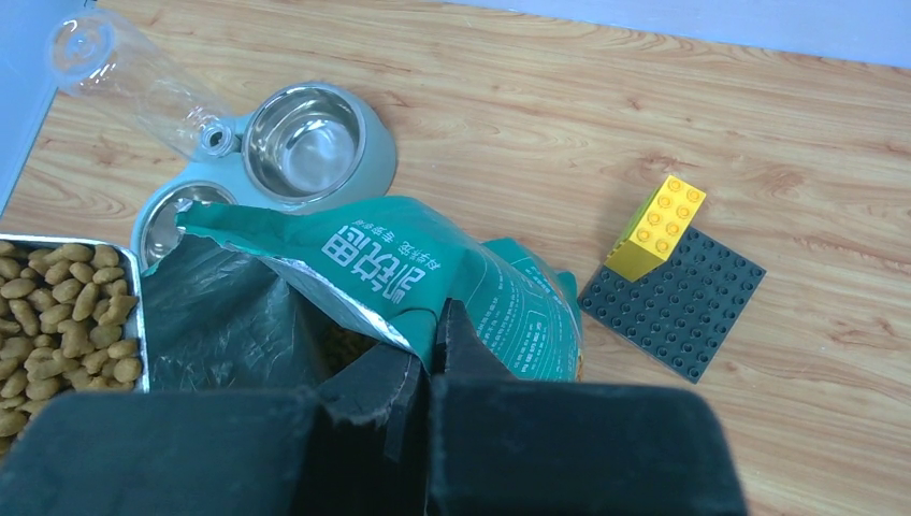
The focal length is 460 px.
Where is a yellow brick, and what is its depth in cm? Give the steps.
Position in the image: (650, 239)
Opposite edges: (635, 216), (676, 243)
Apparent span = √((676 - 635)² + (243 - 216)²) = 49 px
Real span ≈ 3.7 cm
Distance from the camera = focal length · real span / apparent span = 460 · 3.7 / 49 = 34.7 cm
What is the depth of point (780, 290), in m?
0.434
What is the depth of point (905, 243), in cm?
42.8
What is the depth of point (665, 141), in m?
0.477
